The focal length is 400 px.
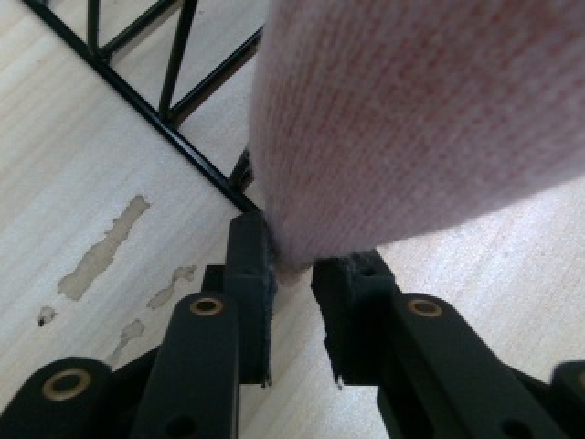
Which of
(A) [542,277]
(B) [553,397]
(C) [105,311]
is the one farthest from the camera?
(A) [542,277]

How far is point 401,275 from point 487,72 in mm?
105

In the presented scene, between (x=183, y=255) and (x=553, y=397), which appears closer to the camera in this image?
(x=553, y=397)

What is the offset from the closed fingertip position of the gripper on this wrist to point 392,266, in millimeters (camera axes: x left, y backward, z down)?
(-33, -20, 8)

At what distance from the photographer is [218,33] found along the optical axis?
140 millimetres

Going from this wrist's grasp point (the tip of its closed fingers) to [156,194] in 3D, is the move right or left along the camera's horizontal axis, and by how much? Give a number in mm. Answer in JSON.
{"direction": "left", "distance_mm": 44}

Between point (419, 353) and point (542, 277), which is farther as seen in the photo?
point (542, 277)

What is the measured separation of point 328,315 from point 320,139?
0.159ft

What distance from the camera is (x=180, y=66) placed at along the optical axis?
0.444 ft

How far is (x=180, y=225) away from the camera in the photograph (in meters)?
0.13

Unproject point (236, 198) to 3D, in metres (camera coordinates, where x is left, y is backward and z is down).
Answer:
(0.018, -0.128, -0.007)

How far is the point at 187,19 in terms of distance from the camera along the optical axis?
13.5 cm

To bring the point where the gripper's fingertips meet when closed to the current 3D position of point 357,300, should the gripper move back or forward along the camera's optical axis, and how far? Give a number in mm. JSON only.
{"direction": "back", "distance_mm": 37}

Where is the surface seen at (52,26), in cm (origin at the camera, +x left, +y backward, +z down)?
(8.4, -13.0, -6.7)

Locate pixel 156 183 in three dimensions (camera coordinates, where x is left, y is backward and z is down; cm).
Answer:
(4.5, -12.7, -1.2)

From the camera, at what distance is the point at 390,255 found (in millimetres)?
134

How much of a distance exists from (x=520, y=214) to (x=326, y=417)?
0.09 metres

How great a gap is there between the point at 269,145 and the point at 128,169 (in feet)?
0.27

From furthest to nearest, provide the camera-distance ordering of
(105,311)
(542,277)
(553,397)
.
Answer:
1. (542,277)
2. (105,311)
3. (553,397)

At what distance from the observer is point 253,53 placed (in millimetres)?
140

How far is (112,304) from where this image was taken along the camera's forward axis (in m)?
0.12

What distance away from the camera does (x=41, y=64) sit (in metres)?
0.13

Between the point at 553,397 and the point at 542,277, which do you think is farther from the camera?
the point at 542,277

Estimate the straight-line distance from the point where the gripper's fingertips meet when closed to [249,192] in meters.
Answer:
0.03

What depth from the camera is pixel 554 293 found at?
0.460 ft

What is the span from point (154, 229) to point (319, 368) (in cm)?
6.8

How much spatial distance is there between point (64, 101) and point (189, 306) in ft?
0.33
